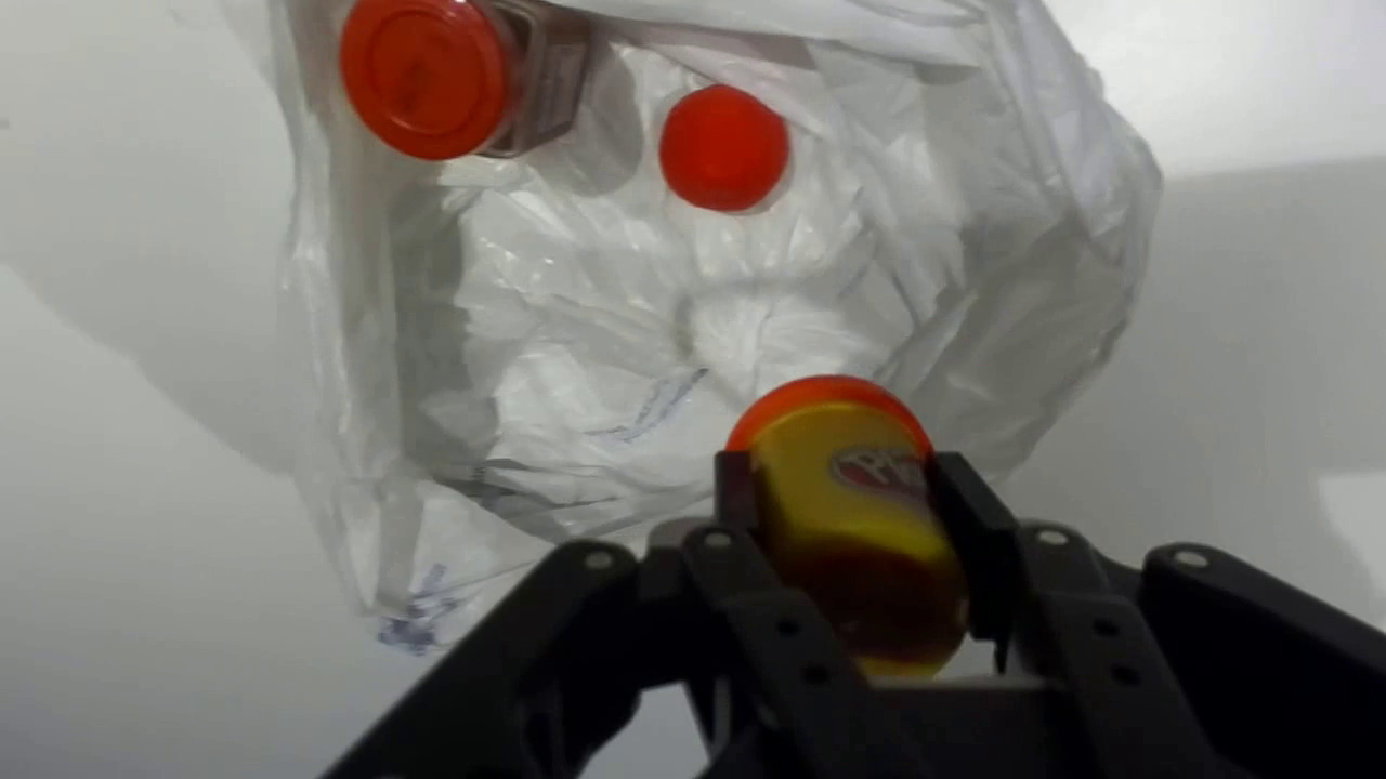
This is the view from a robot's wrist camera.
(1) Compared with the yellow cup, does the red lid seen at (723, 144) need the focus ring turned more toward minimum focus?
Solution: No
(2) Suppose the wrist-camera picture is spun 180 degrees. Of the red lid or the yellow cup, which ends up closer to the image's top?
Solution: The yellow cup
